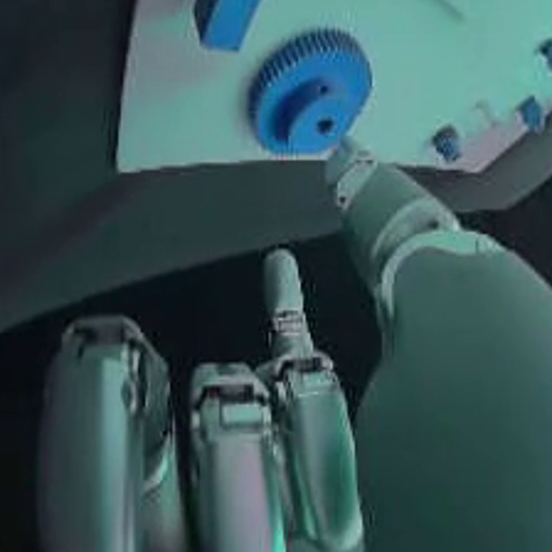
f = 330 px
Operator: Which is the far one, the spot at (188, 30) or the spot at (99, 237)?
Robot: The spot at (99, 237)
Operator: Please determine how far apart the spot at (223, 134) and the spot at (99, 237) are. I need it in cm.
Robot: 9.0 centimeters
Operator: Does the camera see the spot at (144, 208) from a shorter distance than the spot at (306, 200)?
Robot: Yes
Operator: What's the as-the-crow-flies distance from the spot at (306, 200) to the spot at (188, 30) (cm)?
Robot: 17.1 centimeters
